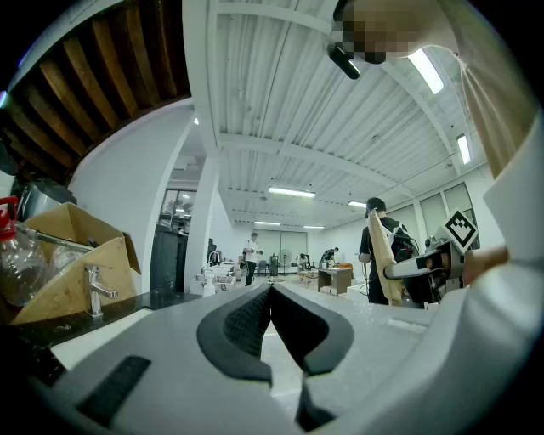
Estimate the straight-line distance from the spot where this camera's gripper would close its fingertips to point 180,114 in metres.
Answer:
2.014

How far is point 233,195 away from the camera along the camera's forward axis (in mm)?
3839

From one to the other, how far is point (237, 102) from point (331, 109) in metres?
1.310

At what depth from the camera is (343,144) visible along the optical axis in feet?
6.554

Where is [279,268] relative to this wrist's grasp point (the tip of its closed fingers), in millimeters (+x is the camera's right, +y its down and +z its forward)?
(264, 1961, 4923)

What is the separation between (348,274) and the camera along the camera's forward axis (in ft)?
9.450

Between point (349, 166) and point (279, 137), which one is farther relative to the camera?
point (349, 166)

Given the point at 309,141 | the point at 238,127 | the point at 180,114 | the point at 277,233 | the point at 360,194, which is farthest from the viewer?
the point at 277,233

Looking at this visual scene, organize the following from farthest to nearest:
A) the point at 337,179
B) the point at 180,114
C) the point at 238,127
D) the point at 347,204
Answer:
the point at 347,204, the point at 337,179, the point at 238,127, the point at 180,114

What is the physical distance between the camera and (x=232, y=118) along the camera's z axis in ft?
5.210

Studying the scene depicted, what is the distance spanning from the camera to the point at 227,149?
221.7cm

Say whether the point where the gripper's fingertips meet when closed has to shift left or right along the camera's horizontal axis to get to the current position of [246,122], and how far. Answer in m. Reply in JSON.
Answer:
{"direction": "left", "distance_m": 0.410}

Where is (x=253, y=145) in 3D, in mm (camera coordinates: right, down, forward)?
(-304, -1197, 1900)

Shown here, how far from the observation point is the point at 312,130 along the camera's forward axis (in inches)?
70.43

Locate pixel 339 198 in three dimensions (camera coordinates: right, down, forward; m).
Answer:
(2.294, -0.727, 4.082)

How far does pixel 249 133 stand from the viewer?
1882 mm

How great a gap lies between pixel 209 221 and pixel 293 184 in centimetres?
241.8

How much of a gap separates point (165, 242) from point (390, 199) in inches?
243.03

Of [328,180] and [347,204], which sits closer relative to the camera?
[328,180]

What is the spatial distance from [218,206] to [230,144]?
3874 mm

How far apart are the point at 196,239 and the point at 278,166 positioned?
2162mm

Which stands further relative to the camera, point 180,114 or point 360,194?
point 360,194

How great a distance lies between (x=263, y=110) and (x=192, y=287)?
2.369 meters

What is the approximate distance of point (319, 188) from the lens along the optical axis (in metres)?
3.519

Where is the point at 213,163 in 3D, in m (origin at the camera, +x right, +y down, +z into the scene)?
(-1.004, -0.960, 1.986)

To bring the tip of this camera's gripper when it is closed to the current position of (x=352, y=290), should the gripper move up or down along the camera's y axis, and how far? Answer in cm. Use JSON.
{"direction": "down", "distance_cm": 117.2}

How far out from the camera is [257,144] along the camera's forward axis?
6.292 ft
